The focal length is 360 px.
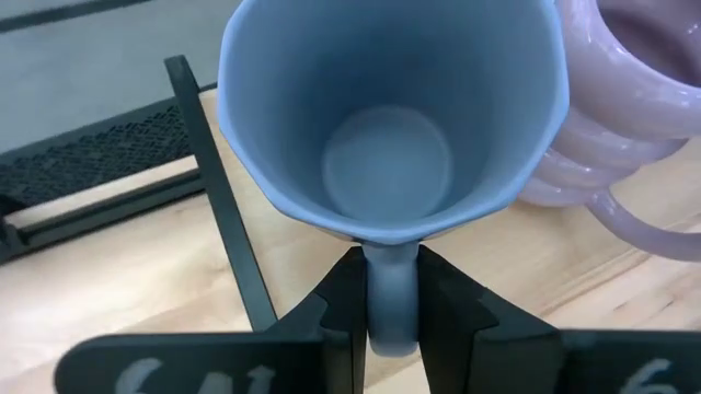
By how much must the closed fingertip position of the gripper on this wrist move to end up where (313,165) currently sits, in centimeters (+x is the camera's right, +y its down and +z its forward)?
(-2.6, -3.2, 2.7)

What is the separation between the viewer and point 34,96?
1263 mm

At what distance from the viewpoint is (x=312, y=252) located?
0.645 feet

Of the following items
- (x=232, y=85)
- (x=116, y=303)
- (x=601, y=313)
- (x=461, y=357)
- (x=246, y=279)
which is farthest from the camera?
(x=601, y=313)

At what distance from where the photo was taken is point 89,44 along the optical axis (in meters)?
1.36

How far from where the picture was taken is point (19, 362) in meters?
0.29

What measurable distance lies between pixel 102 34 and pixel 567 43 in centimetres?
175.3

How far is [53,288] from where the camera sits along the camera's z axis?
309 millimetres

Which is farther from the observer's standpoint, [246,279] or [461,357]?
[246,279]

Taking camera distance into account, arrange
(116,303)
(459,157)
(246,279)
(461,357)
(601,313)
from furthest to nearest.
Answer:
(601,313) → (116,303) → (246,279) → (459,157) → (461,357)

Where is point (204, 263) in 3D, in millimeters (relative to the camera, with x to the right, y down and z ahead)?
(-140, 58, 331)

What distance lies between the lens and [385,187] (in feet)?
0.46

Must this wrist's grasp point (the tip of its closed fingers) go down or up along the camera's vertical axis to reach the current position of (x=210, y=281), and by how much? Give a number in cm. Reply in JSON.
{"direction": "down", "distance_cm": 5.6}

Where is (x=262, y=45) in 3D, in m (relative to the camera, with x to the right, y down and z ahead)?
(-0.026, -0.044, 0.099)

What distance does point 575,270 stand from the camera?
0.686ft

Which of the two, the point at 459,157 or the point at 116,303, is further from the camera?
the point at 116,303

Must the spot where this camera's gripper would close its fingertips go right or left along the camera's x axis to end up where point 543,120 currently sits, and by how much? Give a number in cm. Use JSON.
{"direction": "right", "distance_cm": 3.5}

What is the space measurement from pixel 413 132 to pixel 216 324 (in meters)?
0.26

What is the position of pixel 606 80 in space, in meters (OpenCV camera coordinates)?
(0.094, -0.045, 0.130)

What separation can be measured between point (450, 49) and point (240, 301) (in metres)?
0.28

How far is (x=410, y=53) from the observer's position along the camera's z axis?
12.2 cm

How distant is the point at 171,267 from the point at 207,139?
7.74 inches

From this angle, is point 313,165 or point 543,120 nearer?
point 543,120

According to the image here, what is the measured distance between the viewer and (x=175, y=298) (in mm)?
318

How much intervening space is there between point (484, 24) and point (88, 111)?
1.56 m

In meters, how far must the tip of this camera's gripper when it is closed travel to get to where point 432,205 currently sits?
0.04

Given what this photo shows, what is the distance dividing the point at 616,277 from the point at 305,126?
0.39 metres
